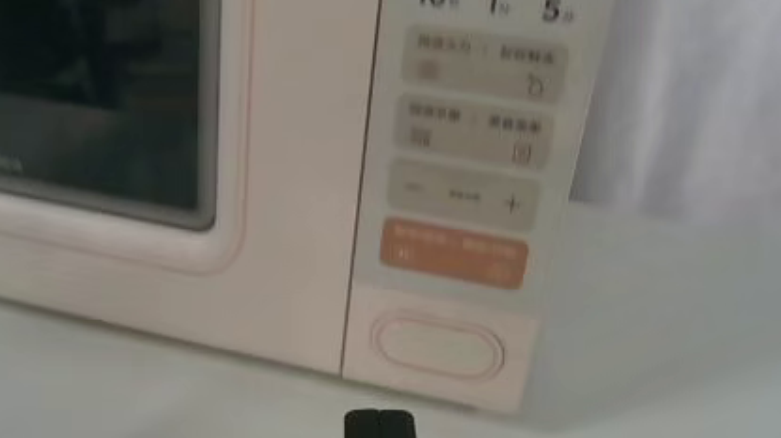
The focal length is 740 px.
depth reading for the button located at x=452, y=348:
12.6in.
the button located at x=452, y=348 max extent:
2.3in.
